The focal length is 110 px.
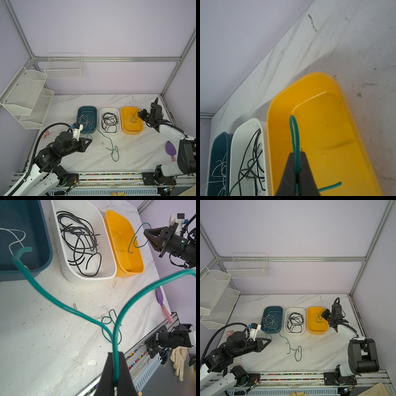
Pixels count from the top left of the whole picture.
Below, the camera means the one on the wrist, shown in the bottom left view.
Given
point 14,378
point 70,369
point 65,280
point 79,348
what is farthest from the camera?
point 65,280

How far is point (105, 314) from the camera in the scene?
365 millimetres

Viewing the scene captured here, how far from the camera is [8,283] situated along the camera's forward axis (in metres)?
0.26

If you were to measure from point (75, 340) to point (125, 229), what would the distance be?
478 mm

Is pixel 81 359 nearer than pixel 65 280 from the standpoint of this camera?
Yes

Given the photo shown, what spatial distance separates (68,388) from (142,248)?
0.67 metres

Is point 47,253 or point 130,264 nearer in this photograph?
point 47,253

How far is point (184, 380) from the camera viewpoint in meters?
0.52

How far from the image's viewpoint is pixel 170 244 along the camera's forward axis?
330mm

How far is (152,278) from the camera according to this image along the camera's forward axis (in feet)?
1.97

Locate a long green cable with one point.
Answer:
(57,303)

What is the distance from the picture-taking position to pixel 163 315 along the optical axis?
56.8 centimetres

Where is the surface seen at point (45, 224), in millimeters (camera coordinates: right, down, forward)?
(-109, -148, 257)

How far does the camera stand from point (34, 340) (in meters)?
0.26

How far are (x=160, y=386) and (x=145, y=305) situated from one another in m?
0.32

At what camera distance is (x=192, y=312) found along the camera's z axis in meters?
0.59

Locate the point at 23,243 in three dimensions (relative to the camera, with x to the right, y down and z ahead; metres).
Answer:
(-0.167, -0.119, 0.286)

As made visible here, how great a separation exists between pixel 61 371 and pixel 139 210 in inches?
37.66
